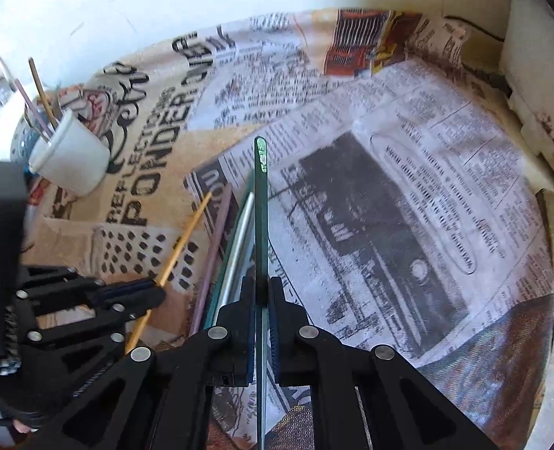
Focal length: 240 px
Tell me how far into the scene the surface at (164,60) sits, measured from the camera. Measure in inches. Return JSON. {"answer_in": 10.9}
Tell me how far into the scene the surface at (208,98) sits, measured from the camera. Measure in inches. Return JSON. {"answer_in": 9.9}
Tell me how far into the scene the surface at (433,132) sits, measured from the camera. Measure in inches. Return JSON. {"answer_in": 6.8}
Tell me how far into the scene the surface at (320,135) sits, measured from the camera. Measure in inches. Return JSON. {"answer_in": 7.7}
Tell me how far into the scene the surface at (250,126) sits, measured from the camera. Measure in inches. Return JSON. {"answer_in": 8.6}
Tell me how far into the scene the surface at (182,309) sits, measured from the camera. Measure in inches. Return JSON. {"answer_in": 6.6}
